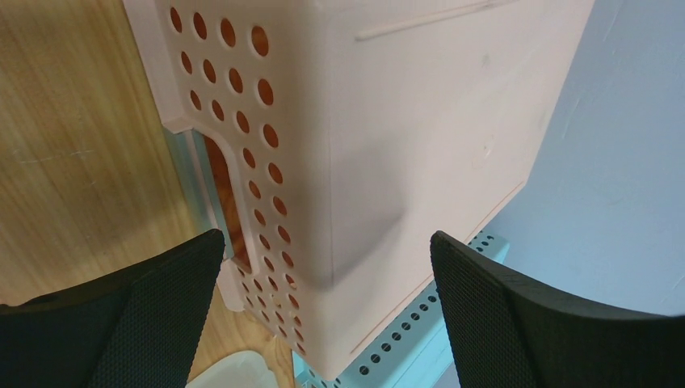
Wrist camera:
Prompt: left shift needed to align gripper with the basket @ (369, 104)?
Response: Nope

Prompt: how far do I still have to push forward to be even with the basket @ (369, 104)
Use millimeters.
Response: 12 mm more.

